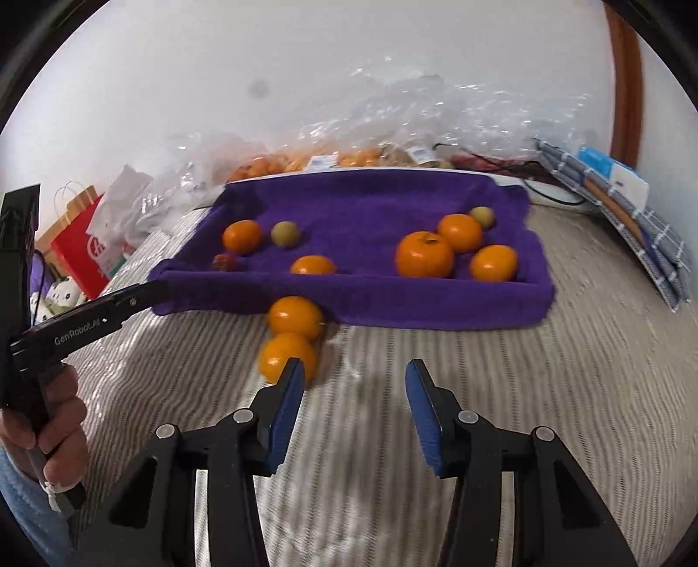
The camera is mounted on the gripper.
[request] Is the spot at column 458, row 391 in front of the spot at column 148, row 162, as seen from the camera? Reply YES or NO.
[reply] YES.
[request] I need to know if the spot at column 491, row 235 is closer than 40 centimetres to the camera. Reply YES or NO.
[reply] YES.
[request] I'd like to know which is nearer the camera: the spot at column 363, row 524 or the spot at column 286, row 307.
[reply] The spot at column 363, row 524.
[request] does the camera sit more than 40 centimetres from the spot at column 416, row 311
Reply YES or NO.
[reply] NO.
[request] How far does the camera sit from the spot at column 379, row 86 in centimetres?
[reply] Around 36.5 centimetres.
